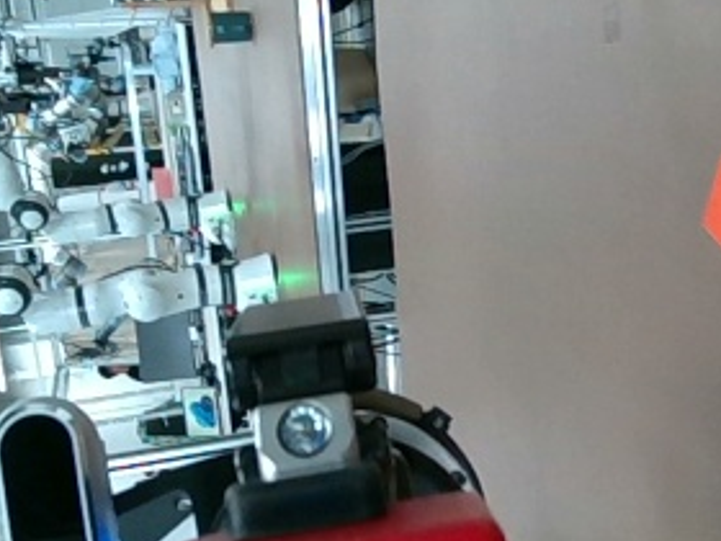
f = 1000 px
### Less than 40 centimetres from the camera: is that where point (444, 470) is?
yes

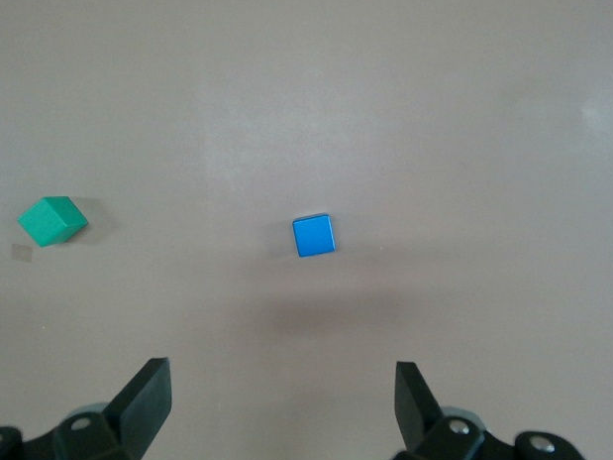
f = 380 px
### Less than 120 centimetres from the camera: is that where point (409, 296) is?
yes

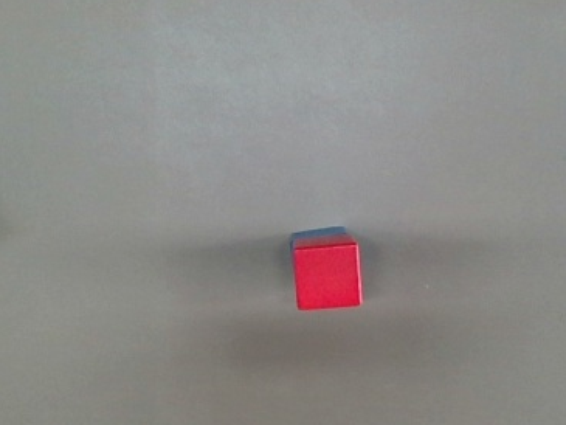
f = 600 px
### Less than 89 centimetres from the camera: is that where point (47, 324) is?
yes

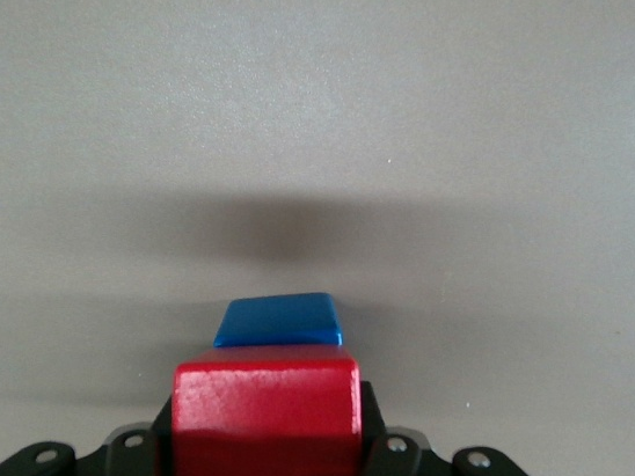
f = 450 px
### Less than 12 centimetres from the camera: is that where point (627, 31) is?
no

